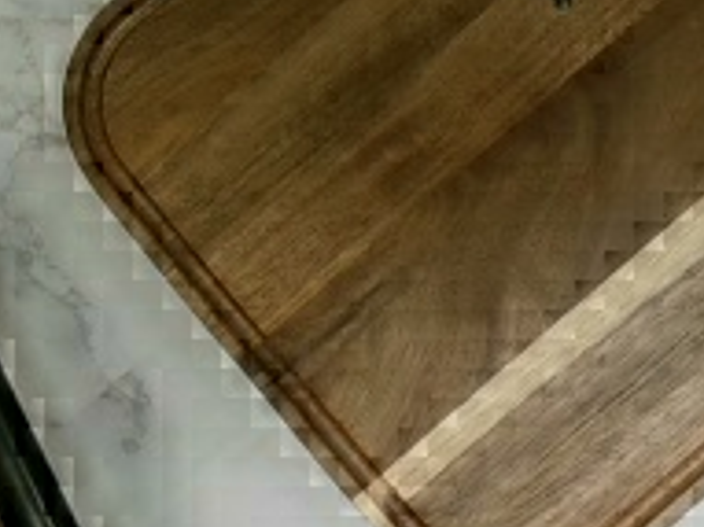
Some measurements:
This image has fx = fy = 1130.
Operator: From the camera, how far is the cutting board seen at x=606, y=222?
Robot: approximately 45.1cm
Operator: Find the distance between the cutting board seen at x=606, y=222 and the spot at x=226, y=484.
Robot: approximately 19.1cm
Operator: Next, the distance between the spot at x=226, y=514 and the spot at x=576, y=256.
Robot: approximately 18.0cm
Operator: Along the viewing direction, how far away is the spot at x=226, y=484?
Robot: approximately 48.9cm
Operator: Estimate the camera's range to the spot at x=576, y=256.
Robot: approximately 45.3cm
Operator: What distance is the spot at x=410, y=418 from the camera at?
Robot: approximately 46.2cm
